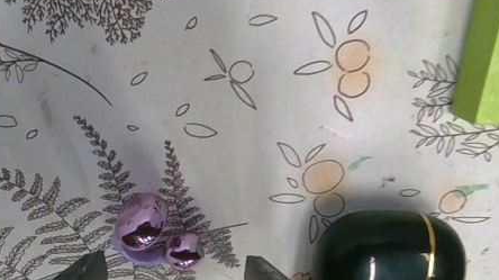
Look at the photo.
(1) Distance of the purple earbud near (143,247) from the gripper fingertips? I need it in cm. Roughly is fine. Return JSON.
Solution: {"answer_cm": 1}
